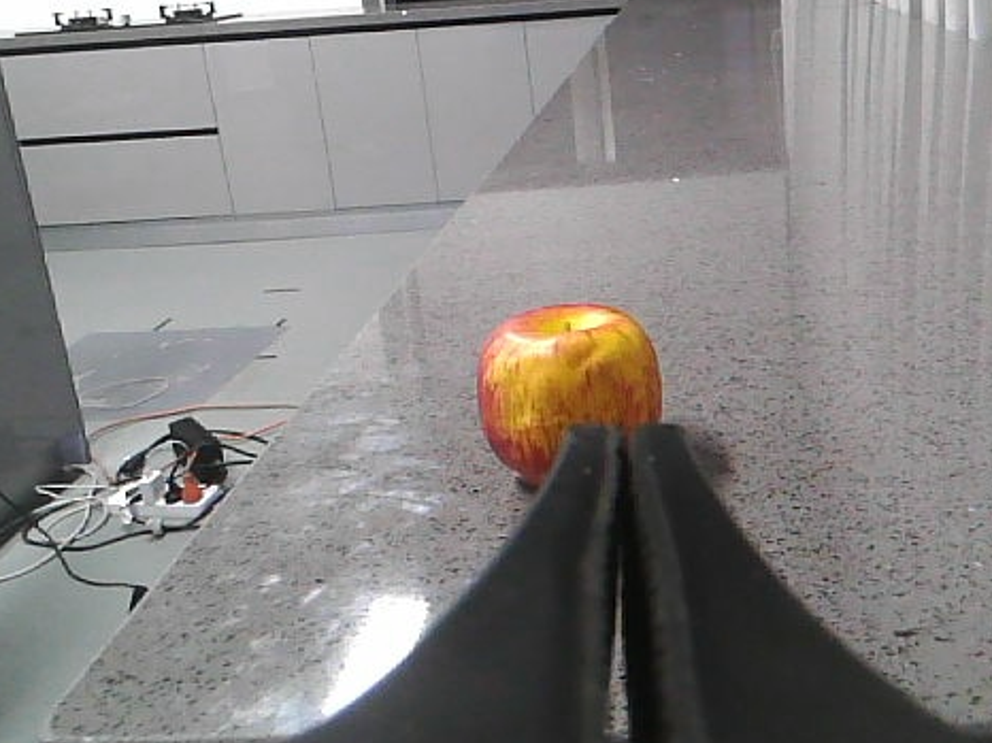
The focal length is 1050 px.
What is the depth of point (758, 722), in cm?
6.6
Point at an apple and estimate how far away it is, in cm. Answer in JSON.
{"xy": [567, 386], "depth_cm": 38.3}
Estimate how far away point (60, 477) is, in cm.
227.3
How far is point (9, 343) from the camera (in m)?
2.100
